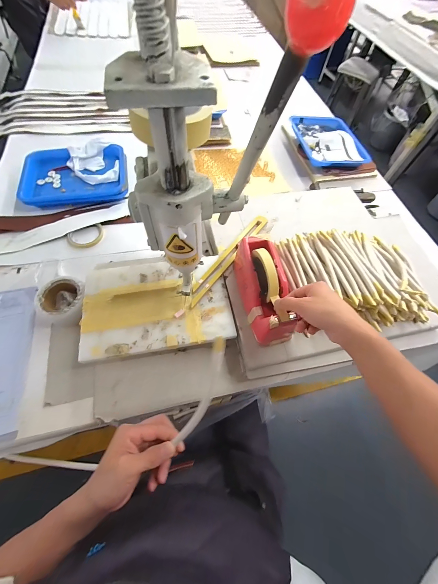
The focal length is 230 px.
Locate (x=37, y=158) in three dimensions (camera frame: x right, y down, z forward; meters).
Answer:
(-0.529, -0.390, 0.680)

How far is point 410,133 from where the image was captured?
5.117 feet

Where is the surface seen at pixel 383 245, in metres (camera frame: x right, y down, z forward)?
(0.377, -0.107, 0.533)

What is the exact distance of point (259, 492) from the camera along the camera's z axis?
475 millimetres

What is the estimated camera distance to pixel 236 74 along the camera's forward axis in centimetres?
101.5

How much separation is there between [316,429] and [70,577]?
42.01 inches

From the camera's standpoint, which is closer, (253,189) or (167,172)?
(167,172)

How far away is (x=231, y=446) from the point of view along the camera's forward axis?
553mm

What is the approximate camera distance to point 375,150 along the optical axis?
6.752ft

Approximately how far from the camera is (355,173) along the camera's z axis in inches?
31.14

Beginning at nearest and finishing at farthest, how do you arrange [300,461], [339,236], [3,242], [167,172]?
[167,172] → [339,236] → [3,242] → [300,461]

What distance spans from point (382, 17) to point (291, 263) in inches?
85.44

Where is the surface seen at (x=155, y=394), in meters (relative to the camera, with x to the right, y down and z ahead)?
(-0.128, 0.207, 0.469)

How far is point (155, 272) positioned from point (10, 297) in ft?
1.095

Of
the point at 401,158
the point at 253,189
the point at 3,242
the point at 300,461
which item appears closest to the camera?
the point at 3,242

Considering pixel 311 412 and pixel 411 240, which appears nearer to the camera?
pixel 411 240

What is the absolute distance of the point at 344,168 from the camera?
2.572ft

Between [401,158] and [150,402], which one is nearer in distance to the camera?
[150,402]

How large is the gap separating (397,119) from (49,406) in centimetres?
240.7

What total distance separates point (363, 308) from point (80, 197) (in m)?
0.764

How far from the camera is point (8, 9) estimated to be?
3.699ft

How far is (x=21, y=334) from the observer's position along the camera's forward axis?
486 mm

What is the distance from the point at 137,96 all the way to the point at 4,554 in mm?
539
